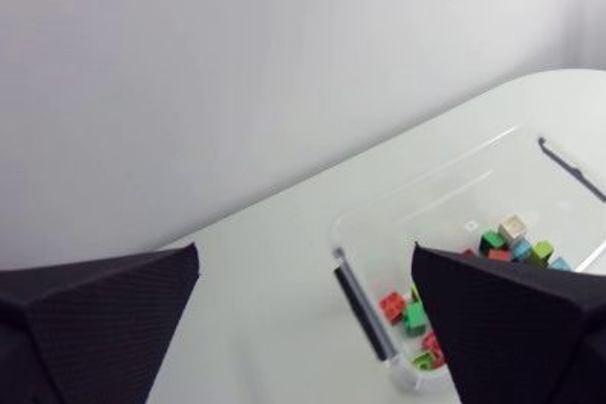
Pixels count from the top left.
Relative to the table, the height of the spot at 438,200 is 13.5 centimeters.
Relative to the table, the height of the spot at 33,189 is 22.7 centimeters.
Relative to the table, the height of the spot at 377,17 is 24.4 centimeters.
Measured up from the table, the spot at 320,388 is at 0.0 centimeters.
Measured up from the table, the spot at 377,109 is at 6.5 centimeters.
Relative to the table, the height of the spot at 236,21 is 31.8 centimeters.
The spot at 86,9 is 43.2 centimeters above the table.
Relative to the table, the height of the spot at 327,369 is 0.0 centimeters.
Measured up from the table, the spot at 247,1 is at 34.0 centimeters.
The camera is 42.9 centimeters above the table.
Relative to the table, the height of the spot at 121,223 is 7.6 centimeters.
